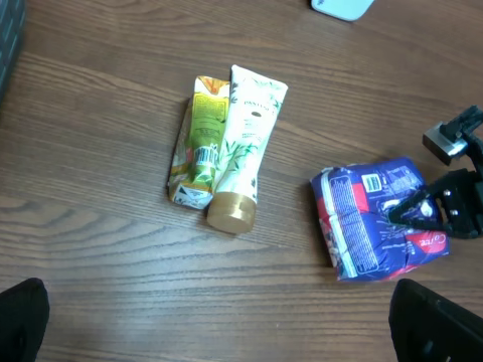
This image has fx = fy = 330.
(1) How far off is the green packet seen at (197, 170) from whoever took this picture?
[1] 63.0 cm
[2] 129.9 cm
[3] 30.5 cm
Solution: 3
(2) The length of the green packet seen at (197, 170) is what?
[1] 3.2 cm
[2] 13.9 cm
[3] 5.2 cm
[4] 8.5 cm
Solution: 2
